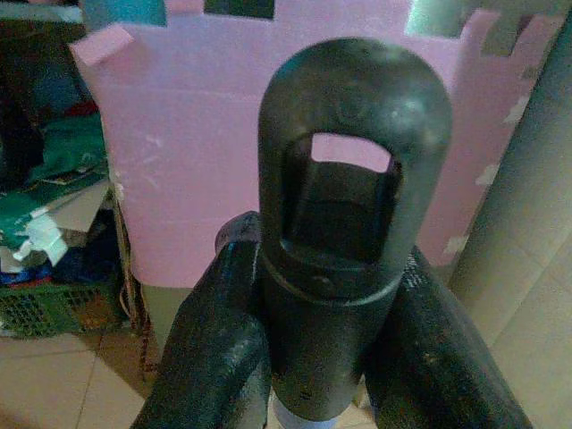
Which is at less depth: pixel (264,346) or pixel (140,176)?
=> pixel (264,346)
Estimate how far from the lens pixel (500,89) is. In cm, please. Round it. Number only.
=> 46
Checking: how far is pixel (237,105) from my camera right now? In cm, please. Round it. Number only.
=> 41
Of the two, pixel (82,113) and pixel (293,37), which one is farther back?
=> pixel (82,113)
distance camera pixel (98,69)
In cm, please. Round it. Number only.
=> 37
